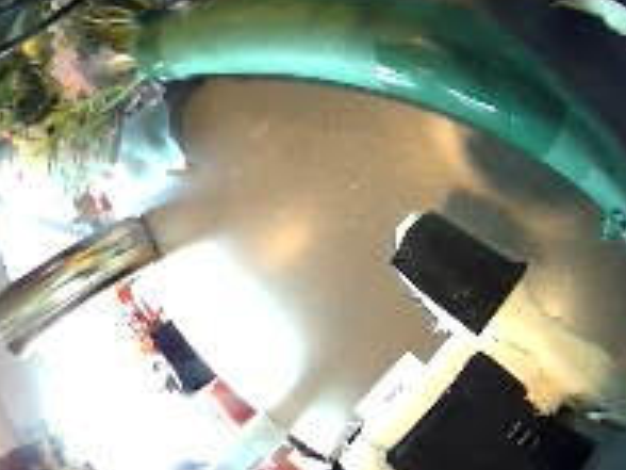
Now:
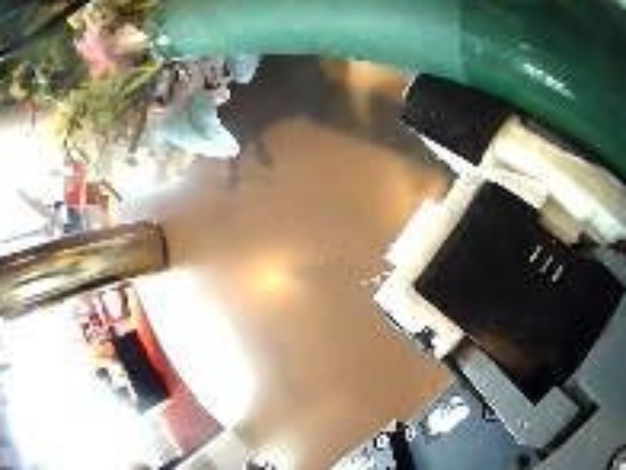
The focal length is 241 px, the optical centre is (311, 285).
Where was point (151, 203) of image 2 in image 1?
[137, 195]
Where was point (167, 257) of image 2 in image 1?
[158, 248]
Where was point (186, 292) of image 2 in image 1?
[184, 280]
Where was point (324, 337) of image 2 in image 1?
[312, 314]
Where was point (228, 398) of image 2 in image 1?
[248, 380]
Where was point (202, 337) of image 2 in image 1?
[209, 322]
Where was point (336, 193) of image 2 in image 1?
[278, 124]
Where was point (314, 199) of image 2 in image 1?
[256, 142]
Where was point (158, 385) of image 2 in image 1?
[201, 368]
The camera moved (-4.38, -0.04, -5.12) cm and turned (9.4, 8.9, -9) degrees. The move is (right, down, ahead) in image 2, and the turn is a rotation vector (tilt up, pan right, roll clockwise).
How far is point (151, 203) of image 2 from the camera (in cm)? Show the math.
In image 1: (137, 195)
Lens distortion: too large to triangulate
Estimated depth ~ 35.1 cm
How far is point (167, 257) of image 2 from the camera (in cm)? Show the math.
In image 1: (158, 248)
Lens distortion: too large to triangulate
Estimated depth ~ 35.9 cm
